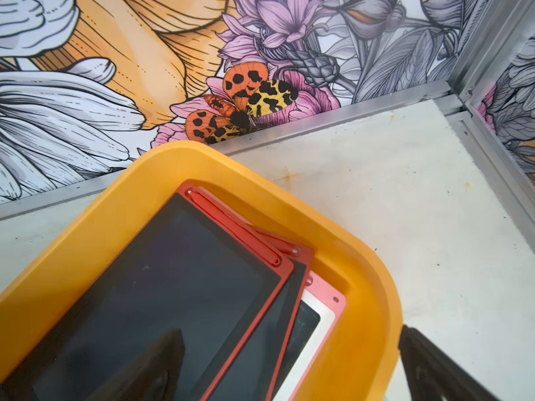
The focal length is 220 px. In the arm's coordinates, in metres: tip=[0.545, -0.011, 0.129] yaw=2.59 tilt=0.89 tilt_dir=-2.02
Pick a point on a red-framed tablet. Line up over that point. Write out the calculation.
Red-framed tablet: pixel (198, 276)
Going straight down, the gripper lands at: (308, 328)
Offset right in the picture: about -0.100 m
Offset up in the picture: about 0.039 m
Picture right, in the arm's axes = (cos(yaw), sin(yaw)) = (cos(2.59), sin(2.59)) = (-0.852, 0.524)
Picture up, in the arm's axes = (-sin(yaw), cos(yaw)) = (-0.524, -0.852)
Move = offset right * picture right + offset up * picture up = -0.100 * (-0.852, 0.524) + 0.039 * (-0.524, -0.852) = (0.065, -0.086) m
Target = tip + move = (0.545, -0.011) + (0.065, -0.086) = (0.610, -0.097) m
Length of the move = sqrt(0.065^2 + (-0.086)^2) = 0.108 m
Lined up before moving (within 0.02 m)? 0.108 >= 0.02, so no
